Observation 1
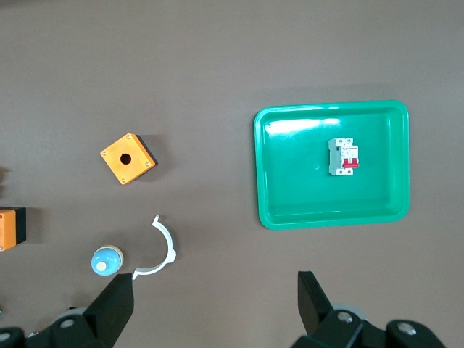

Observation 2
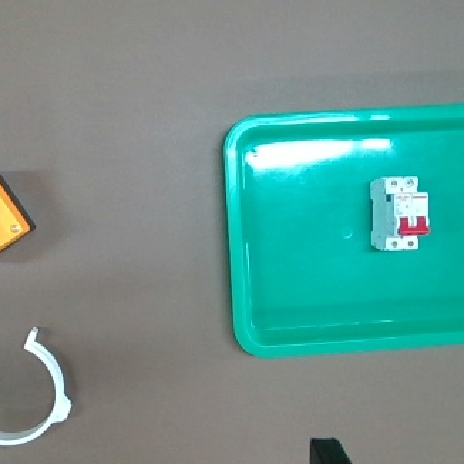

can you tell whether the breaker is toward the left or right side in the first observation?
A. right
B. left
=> A
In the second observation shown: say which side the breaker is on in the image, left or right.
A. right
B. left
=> A
